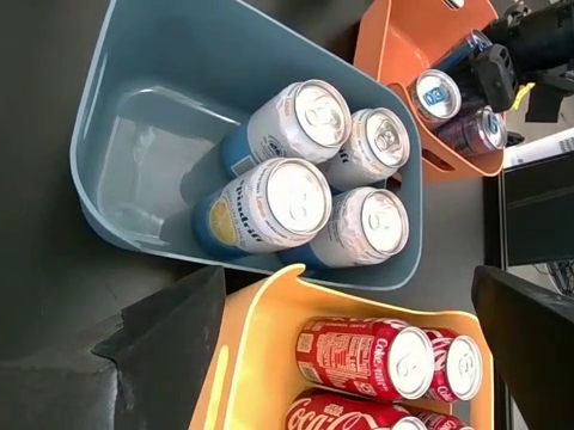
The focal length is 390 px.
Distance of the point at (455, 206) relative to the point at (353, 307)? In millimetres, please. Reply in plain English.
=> The distance of the point at (353, 307) from the point at (455, 206) is about 322 mm.
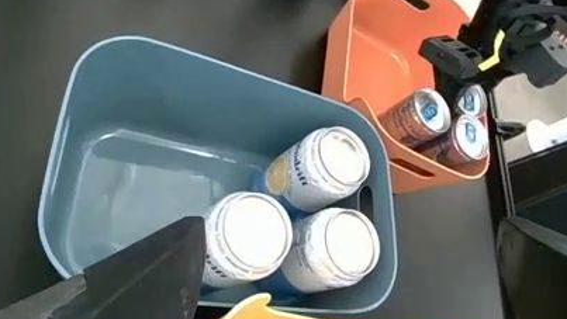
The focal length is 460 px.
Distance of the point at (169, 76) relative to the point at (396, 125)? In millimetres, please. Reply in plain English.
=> The distance of the point at (396, 125) from the point at (169, 76) is about 235 mm.
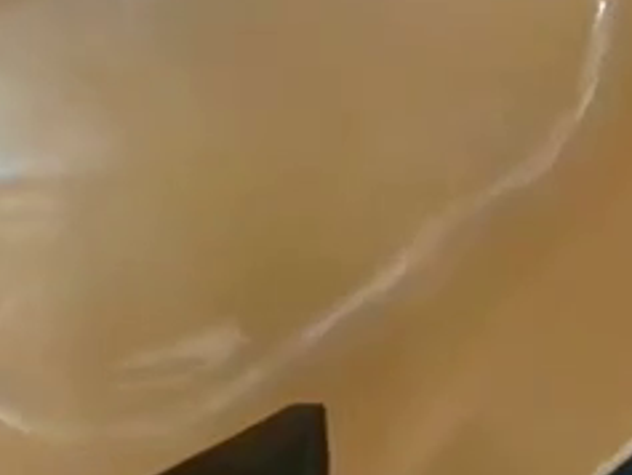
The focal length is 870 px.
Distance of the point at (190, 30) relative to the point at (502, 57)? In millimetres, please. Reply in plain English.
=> The distance of the point at (502, 57) from the point at (190, 30) is about 56 mm.
